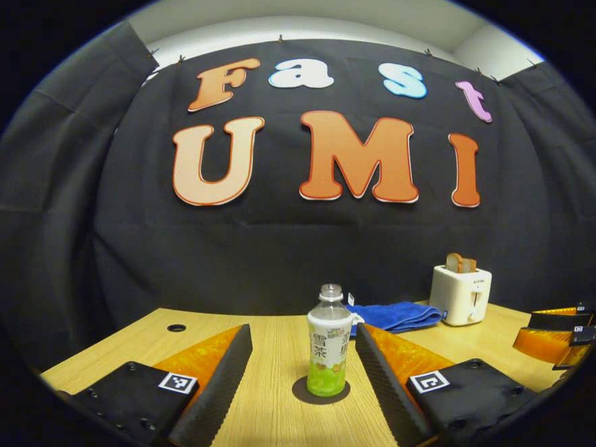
Input: Depth reading at the coaster at (x=305, y=394)? Roughly is fine.
Output: 229 millimeters
Input: Depth of the surface at (x=241, y=270) from the viewer? Roughly is fine.
Output: 576 millimeters
Input: Hey, which is nearer the camera, the surface at (x=266, y=142) or the surface at (x=365, y=361)?
Output: the surface at (x=365, y=361)
Input: Looking at this photo, what's the depth of the surface at (x=396, y=355)? Roughly is fine.
Output: 84 millimeters
Input: Give the depth of the surface at (x=404, y=380) relative to the camera. Roughly is fine.
Output: 59 millimeters
Input: Depth estimate for the surface at (x=286, y=255), please. Roughly is fine.
Output: 575 millimeters
Input: Give the depth of the surface at (x=397, y=102) relative to the camera. Roughly is fine.
Output: 602 millimeters
Input: Let me check the distance from the coaster at (x=305, y=394) to the surface at (x=397, y=102). Roughly is fine.
Output: 933 millimeters
